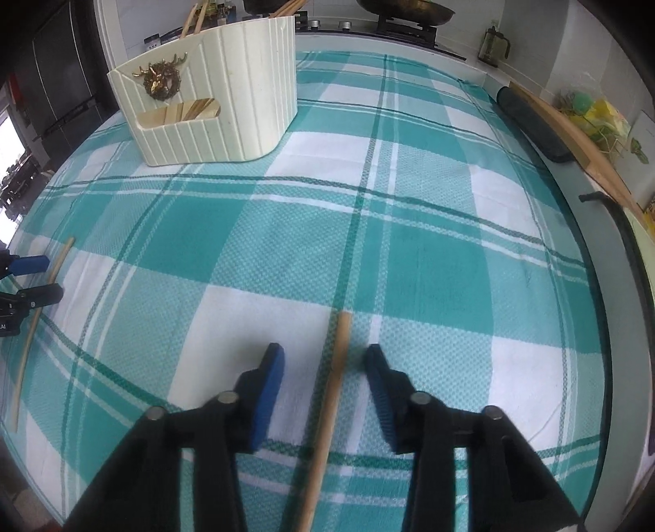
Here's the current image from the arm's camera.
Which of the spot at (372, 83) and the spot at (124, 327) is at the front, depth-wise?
the spot at (124, 327)
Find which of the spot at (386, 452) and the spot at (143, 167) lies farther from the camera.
the spot at (143, 167)
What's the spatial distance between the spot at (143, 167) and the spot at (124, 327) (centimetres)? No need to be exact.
approximately 19cm
